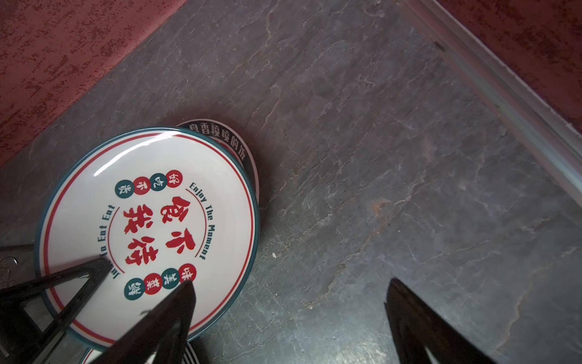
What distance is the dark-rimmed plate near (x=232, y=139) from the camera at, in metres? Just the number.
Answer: 0.263
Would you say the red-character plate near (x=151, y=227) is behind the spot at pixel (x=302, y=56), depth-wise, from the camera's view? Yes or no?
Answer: no
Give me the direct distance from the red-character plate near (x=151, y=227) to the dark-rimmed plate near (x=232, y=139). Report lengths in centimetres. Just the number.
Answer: 12.9
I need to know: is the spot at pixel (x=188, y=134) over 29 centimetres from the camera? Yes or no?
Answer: no
